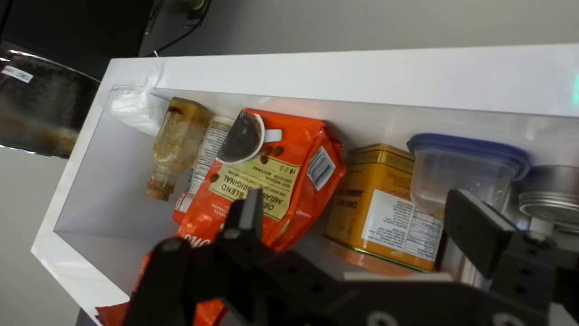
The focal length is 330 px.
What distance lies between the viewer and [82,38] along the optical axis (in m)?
0.479

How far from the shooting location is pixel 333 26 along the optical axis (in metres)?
0.565

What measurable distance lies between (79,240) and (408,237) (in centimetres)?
38.7

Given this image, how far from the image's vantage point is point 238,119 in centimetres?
33.7

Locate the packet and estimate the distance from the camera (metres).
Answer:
[271,169], 0.299 metres

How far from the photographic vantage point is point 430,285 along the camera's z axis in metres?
0.095

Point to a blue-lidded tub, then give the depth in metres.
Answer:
(457, 176), 0.235 metres

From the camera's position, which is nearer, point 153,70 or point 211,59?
point 211,59

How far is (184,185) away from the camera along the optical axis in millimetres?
418

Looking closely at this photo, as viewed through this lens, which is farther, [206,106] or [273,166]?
[206,106]

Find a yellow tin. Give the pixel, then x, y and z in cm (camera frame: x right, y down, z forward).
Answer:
[393,181], at (9.5, 1.6, 30.3)

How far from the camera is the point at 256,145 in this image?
12.36 inches

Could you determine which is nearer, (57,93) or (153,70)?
(153,70)

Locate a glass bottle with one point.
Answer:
(178, 140)

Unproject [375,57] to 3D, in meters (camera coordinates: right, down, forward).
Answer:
(0.060, -0.074, 0.231)

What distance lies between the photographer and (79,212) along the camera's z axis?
0.435 m

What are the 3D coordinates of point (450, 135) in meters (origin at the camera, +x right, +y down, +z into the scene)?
(0.113, -0.020, 0.235)

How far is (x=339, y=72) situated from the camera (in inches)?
9.66

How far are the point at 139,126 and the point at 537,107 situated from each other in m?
0.425

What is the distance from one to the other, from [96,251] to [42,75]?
259mm

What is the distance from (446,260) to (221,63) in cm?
28.1
